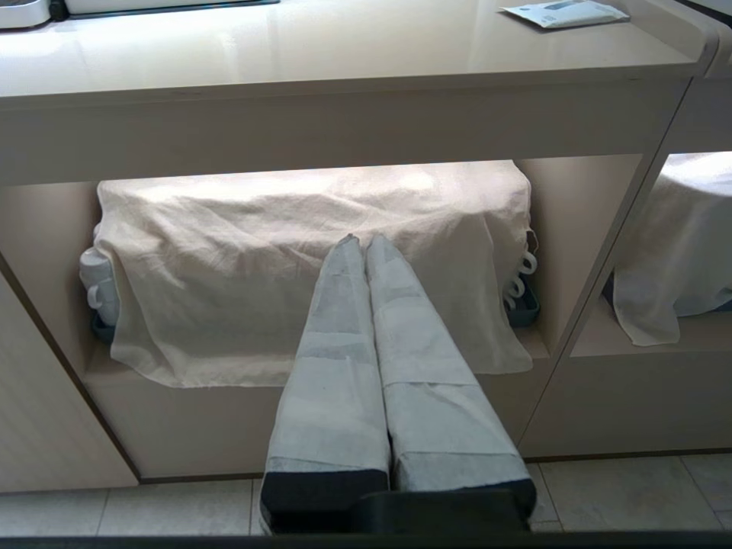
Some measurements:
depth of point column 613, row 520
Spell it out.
one hundred eight centimetres
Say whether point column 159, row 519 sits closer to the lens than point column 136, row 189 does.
no
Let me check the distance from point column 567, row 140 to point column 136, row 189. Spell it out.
sixty-six centimetres
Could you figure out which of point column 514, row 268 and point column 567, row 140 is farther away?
point column 514, row 268
